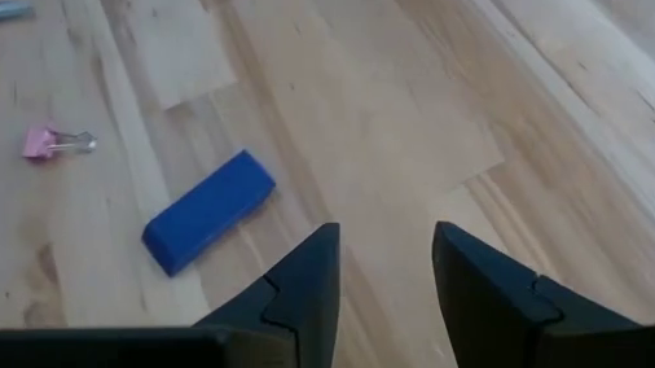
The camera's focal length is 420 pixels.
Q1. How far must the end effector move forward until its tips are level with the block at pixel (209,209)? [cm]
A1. 4.2cm

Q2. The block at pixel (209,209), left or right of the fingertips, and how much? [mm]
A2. left by 63mm

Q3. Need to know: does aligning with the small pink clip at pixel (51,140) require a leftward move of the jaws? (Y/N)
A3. Y

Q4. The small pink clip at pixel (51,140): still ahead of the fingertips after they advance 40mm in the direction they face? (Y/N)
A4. Y

